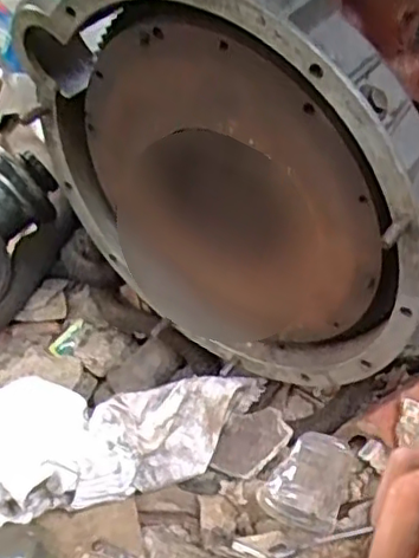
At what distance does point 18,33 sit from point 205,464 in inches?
15.82

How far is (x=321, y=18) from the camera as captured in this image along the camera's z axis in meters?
0.462

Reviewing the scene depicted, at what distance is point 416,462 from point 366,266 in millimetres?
304

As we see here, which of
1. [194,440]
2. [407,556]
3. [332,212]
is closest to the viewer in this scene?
[407,556]

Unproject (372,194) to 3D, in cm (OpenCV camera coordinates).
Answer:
(10.6, -5.5, 46.3)

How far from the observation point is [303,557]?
0.598 meters

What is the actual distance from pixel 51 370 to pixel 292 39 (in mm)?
465

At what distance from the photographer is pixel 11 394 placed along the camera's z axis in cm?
70.7

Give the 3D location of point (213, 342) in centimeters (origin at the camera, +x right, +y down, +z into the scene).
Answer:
(0.5, 6.1, 68.2)

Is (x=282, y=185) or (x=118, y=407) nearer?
(x=282, y=185)

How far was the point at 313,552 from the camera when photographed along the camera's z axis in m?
0.600

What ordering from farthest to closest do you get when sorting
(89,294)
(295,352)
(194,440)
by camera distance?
1. (89,294)
2. (194,440)
3. (295,352)

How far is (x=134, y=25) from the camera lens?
0.508 m

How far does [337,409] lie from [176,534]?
0.190m

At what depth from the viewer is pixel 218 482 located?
0.674m

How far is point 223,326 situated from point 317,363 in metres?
0.103

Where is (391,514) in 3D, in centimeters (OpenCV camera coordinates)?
(5.2, 6.8, 19.5)

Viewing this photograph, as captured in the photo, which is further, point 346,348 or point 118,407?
point 118,407

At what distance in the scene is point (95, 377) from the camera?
75.9 centimetres

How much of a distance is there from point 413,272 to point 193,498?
0.332m

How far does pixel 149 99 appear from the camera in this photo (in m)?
0.534

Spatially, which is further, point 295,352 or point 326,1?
point 295,352

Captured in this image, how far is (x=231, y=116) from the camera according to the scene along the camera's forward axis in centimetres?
49.9
